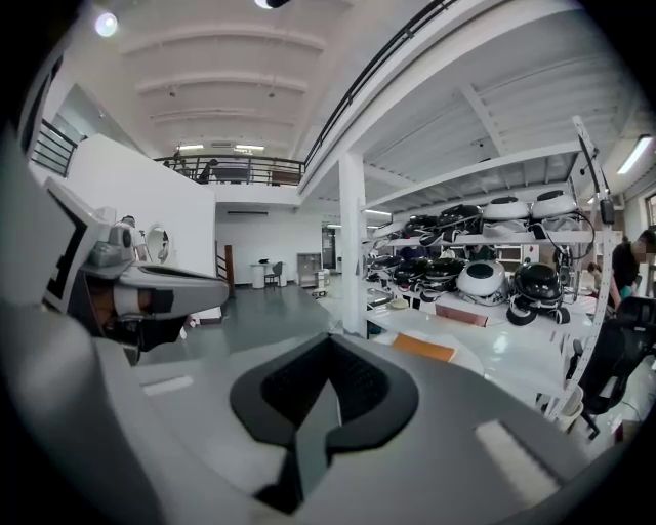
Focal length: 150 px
Which is closer to where the photo was taken from, the surface at (x=288, y=228) or the surface at (x=269, y=305)? Tell me briefly.
The surface at (x=269, y=305), it seems.
Which is closer to where the photo was taken from, the surface at (x=363, y=297) or the surface at (x=234, y=253)? Tell me briefly.
The surface at (x=363, y=297), it seems.
Which is closer to where the photo was taken from, the surface at (x=390, y=135) or the surface at (x=261, y=157)? Tell me briefly.
The surface at (x=390, y=135), it seems.
